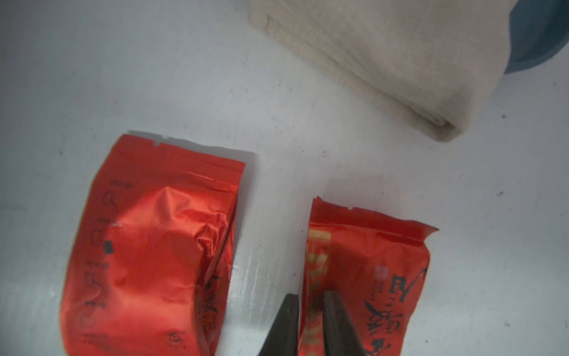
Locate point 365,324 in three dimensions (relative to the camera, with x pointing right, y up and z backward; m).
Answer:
(0.034, -0.062, -0.094)

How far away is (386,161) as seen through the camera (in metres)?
0.105

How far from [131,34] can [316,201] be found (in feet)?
0.356

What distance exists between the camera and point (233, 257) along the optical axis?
99mm

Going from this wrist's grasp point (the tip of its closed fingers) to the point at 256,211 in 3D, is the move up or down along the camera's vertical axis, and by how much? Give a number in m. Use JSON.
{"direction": "up", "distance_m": 0.038}

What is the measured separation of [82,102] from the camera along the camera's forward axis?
3.44 inches

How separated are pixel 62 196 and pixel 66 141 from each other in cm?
2.3

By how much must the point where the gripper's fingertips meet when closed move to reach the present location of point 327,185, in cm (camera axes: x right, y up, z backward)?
(1.2, 5.0, -0.8)

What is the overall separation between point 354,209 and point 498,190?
0.291 ft

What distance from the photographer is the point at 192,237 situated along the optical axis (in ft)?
0.276

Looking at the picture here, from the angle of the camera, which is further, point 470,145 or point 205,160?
point 470,145

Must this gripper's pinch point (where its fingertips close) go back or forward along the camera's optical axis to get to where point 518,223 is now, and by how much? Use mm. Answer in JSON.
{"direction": "forward", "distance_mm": 22}

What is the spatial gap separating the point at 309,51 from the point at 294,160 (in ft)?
0.152

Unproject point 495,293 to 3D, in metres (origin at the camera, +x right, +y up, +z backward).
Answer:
(0.121, -0.061, -0.119)

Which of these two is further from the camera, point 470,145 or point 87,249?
point 470,145

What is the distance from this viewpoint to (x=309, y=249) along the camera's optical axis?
92 mm

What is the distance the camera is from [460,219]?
0.368 feet

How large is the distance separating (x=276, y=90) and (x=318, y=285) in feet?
0.290

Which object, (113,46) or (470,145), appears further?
(470,145)

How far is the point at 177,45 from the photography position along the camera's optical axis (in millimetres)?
90

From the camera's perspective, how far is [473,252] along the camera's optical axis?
0.115m

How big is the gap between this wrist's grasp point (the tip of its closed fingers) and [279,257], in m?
0.022

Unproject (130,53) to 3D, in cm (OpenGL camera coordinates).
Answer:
(-7.2, 5.4, -8.8)

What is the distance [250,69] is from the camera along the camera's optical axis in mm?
94
